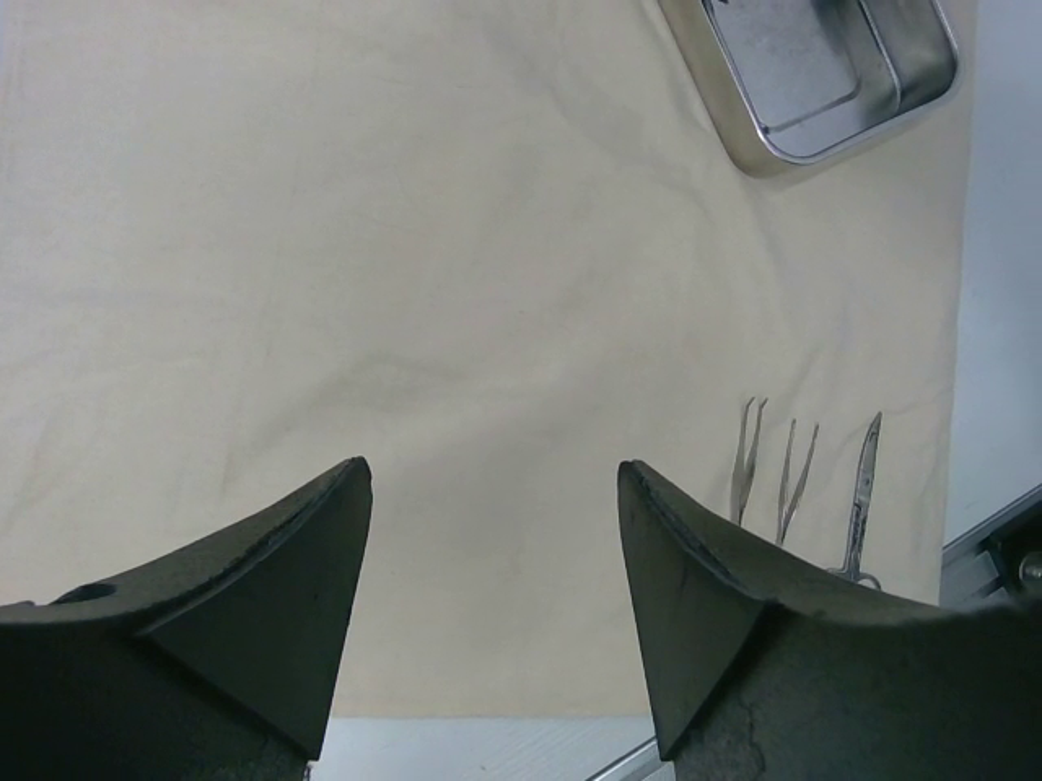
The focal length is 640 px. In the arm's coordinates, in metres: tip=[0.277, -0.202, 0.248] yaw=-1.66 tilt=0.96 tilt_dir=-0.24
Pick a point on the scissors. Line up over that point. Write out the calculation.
Scissors: at (866, 467)
Spot straight below the gripper: (432, 449)
Error right in the picture ≈ 0.290 m
Error up in the picture ≈ -0.012 m
Picture right, in the arm's axes = (cos(yaw), sin(yaw)) = (cos(-1.66), sin(-1.66)) = (-0.089, -0.996)
Picture up, in the arm's axes = (-sin(yaw), cos(yaw)) = (0.996, -0.089)
Move = error right × picture right + error up × picture up = 0.290 × (-0.089, -0.996) + (-0.012) × (0.996, -0.089) = (-0.038, -0.288) m
Target = tip + move = (0.277, -0.202) + (-0.038, -0.288) = (0.239, -0.490) m
Length of the move = √((-0.038)² + (-0.288)²) = 0.290 m
Lined up already (within 0.02 m)? 0.290 ≥ 0.02, so no
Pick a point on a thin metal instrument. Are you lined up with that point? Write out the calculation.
Thin metal instrument: at (787, 503)
Spot straight below the gripper: (432, 449)
Error right in the picture ≈ 0.230 m
Error up in the picture ≈ -0.035 m
Picture right, in the arm's axes = (cos(yaw), sin(yaw)) = (cos(-1.66), sin(-1.66)) = (-0.089, -0.996)
Picture up, in the arm's axes = (-sin(yaw), cos(yaw)) = (0.996, -0.089)
Move = error right × picture right + error up × picture up = 0.230 × (-0.089, -0.996) + (-0.035) × (0.996, -0.089) = (-0.055, -0.226) m
Target = tip + move = (0.277, -0.202) + (-0.055, -0.226) = (0.222, -0.428) m
Length of the move = √((-0.055)² + (-0.226)²) = 0.233 m
Lined up (within 0.02 m)? 0.233 ≥ 0.02, so no
